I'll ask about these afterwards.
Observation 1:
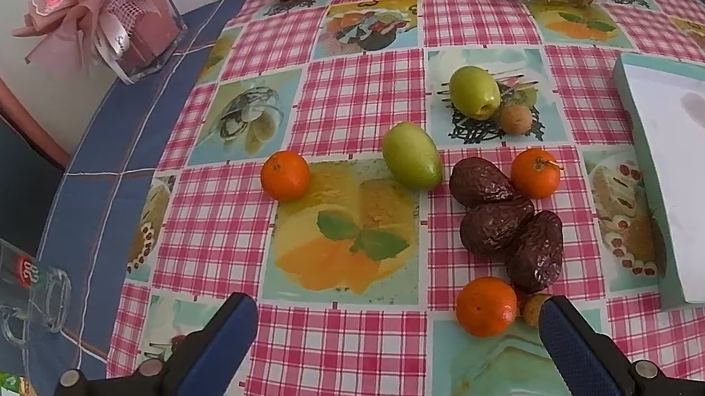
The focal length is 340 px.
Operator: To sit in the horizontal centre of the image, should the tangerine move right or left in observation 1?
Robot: left
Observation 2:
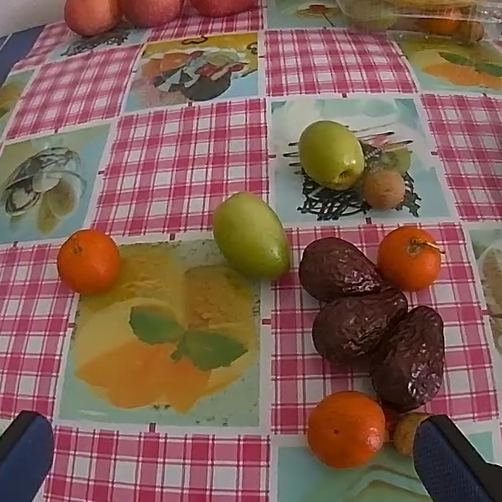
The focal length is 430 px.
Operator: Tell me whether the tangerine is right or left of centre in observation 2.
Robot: right
